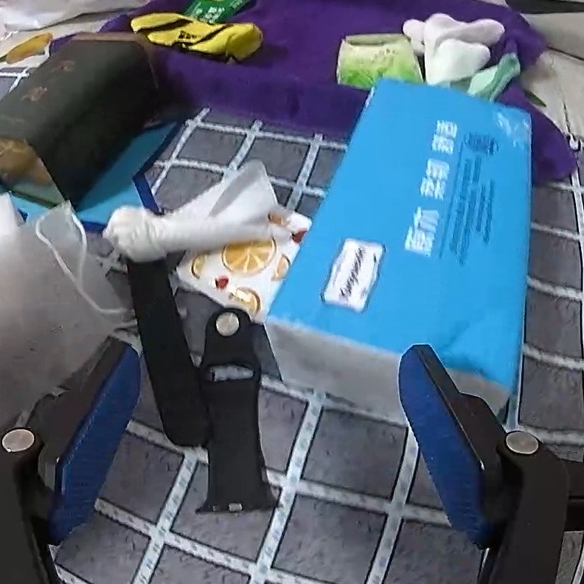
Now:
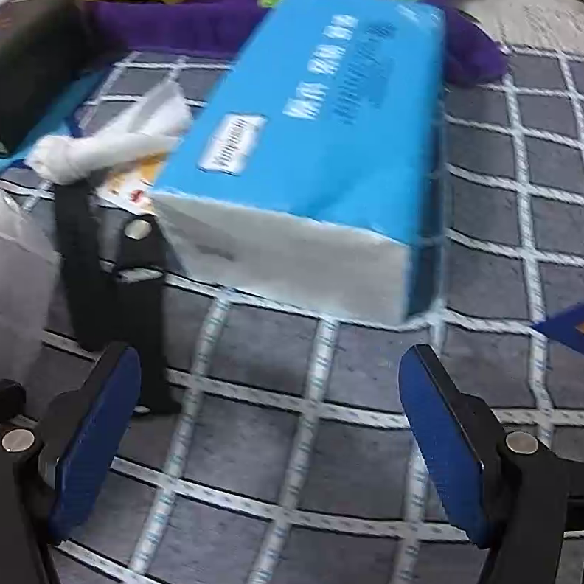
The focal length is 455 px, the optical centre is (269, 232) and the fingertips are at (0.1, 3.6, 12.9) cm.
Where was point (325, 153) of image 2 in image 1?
[443, 294]
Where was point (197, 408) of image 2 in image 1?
[290, 507]
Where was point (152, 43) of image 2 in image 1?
[224, 103]
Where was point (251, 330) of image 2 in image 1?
[344, 437]
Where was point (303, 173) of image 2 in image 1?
[424, 316]
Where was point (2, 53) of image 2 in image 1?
[70, 106]
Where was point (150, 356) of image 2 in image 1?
[245, 455]
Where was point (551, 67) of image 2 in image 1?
out of view
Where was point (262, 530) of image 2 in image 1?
out of view
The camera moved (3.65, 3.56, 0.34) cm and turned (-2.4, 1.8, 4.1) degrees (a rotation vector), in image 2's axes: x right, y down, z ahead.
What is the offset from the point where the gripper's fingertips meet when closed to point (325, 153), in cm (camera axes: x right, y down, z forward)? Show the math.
Same point in image 1: (443, 294)
Lens distortion: small
Corrected for the turn = (443, 294) rotated by (2.4, -1.8, -4.1) degrees = (429, 262)
Parallax in y = 262 − 153 = 109 px
Pixels from centre = 262 − 232 = 30 px
Depth = (focal length × move down − pixels from centre × move ahead) ÷ parallax = (455 × 3.56 − 30 × 0.34) ÷ 109 = (1619.8 − 10.2) ÷ 109 = 1609.6 ÷ 109 = 14.8 cm
Right of the camera = (x − centre x) × depth ÷ focal length = (325 − 269) × 14.8 ÷ 455 = 1.8 cm
Down from the camera = (y − centre y) × depth ÷ focal length = (153 − 232) × 14.8 ÷ 455 = -2.6 cm
Offset = (right, down, depth) − fingertips = (1.8, -2.6, 14.8) − (0.1, 3.6, 12.9) = (1.7, -6.2, 1.9) cm
Between the fingers? no
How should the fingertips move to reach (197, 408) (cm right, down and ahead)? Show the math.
Same point in image 1: (290, 507)
Lens distortion: too large to triangulate
Estimated depth ≈ 15.4 cm
Right of the camera ≈ -2.6 cm
Down from the camera ≈ 6.4 cm
Offset = (right, down, depth) − fingertips = (-2.6, 6.4, 15.4) − (0.1, 3.6, 12.9) = (-2.7, 2.8, 2.5) cm
Between the fingers? no
